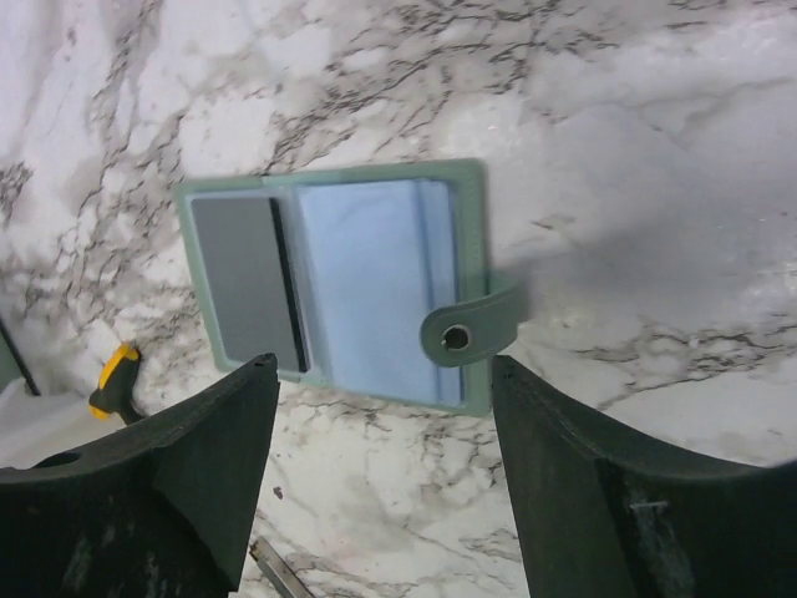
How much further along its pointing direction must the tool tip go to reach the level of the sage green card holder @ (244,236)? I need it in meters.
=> 0.088
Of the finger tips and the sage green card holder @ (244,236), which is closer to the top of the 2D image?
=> the sage green card holder @ (244,236)
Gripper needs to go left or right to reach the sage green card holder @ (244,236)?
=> left
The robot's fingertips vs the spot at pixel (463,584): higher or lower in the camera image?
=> higher
